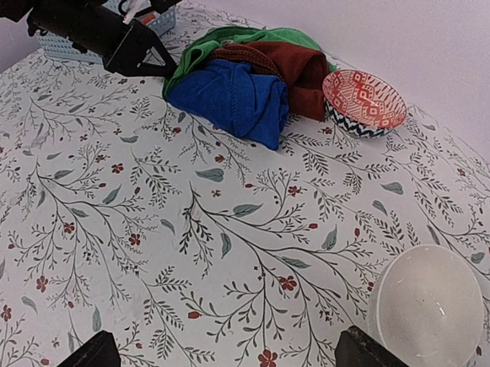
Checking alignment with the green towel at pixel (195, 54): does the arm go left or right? left
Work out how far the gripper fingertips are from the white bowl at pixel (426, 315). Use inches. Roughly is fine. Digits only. 9
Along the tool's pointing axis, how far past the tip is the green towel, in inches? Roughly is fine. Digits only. 13
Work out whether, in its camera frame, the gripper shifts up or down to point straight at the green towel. up
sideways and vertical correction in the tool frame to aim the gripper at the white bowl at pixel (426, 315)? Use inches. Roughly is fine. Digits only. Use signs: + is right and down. [8, 4]
